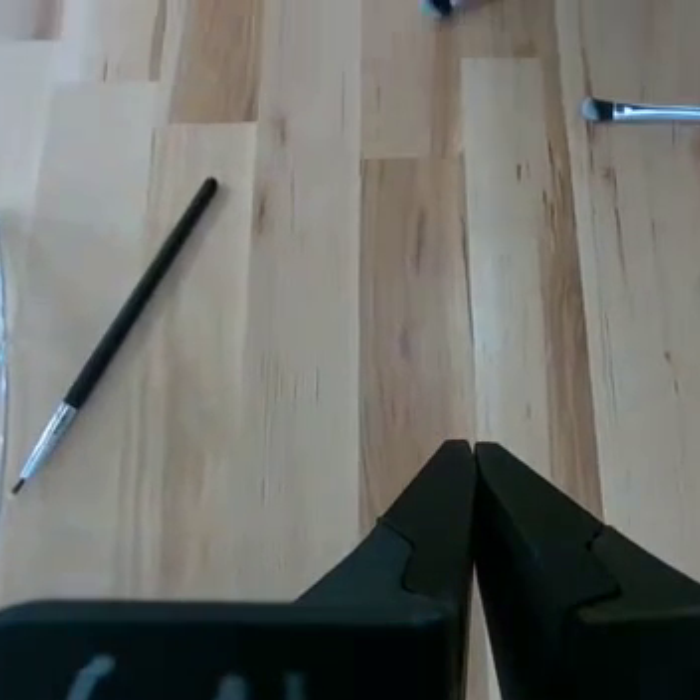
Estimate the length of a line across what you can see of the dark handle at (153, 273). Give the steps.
Real size ~ 10.3 cm
Opposite edges: (72, 404), (212, 180)
Apparent size = sqrt((212 - 72)**2 + (404 - 180)**2) = 264 px
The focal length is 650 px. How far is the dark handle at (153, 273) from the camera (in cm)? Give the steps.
Depth = focal length * real size / apparent size = 650 * 10.3 / 264 = 25.4 cm
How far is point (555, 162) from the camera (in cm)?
26.9
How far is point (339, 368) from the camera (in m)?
0.244
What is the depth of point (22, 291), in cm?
25.2
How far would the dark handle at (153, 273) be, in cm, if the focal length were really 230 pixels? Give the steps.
Depth = focal length * real size / apparent size = 230 * 10.3 / 264 = 9.0 cm
